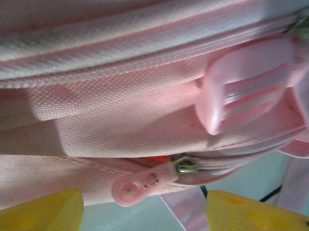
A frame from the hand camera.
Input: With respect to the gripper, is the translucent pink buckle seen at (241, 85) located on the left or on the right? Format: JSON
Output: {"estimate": "right"}
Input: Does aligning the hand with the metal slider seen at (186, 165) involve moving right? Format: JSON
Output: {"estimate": true}
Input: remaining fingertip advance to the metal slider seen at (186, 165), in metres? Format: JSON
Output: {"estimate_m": 0.012}
